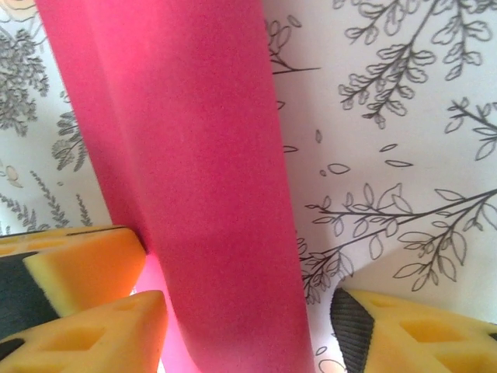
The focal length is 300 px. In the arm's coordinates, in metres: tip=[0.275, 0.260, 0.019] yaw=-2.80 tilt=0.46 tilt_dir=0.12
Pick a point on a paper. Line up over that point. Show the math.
Paper: pixel (194, 155)
Spot straight below the gripper: (254, 301)
Error right in the image ~ -0.009 m
Error up in the image ~ 0.048 m
Image right, in the arm's axes = (cos(yaw), sin(yaw)) = (cos(-2.80), sin(-2.80)) = (-0.942, -0.335)
Image up, in the arm's axes = (-sin(yaw), cos(yaw)) = (0.335, -0.942)
Move = error right * image right + error up * image up = -0.009 * (-0.942, -0.335) + 0.048 * (0.335, -0.942) = (0.025, -0.042) m
Goal = tip + move = (0.275, 0.260) + (0.025, -0.042) = (0.300, 0.218) m
Length of the move = sqrt(0.025**2 + (-0.042)**2) = 0.049 m
Lined up to begin with (within 0.02 m)? 0.049 >= 0.02, so no
